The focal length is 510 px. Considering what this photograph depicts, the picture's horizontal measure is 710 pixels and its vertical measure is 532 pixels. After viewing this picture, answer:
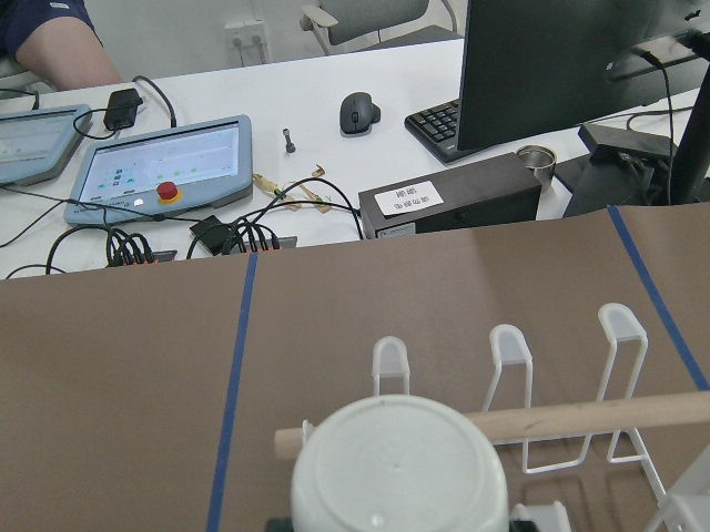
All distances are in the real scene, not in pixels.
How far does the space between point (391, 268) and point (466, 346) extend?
12.1 centimetres

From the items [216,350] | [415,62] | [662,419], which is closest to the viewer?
[662,419]

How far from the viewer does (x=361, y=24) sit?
1.83 meters

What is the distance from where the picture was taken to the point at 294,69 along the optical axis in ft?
3.61

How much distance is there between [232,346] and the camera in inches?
19.65

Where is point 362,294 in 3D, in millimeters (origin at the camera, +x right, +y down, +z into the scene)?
(6, 31, 525)

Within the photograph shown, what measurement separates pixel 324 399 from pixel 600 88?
1.565ft

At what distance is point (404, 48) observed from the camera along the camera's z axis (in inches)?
43.54

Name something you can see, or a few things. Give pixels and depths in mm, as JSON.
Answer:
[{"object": "wooden peg", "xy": [599, 416], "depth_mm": 235}]

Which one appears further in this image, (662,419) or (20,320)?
(20,320)

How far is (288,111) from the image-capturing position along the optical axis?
3.231ft

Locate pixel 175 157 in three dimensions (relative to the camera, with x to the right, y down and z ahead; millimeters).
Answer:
(-305, -180, 867)

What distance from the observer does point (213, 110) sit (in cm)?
101.9

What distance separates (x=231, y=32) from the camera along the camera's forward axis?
2259mm

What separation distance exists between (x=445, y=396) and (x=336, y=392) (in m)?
0.10

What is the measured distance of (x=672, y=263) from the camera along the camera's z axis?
0.51 metres

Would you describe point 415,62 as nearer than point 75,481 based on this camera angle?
No

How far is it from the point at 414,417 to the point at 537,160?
2.230 feet
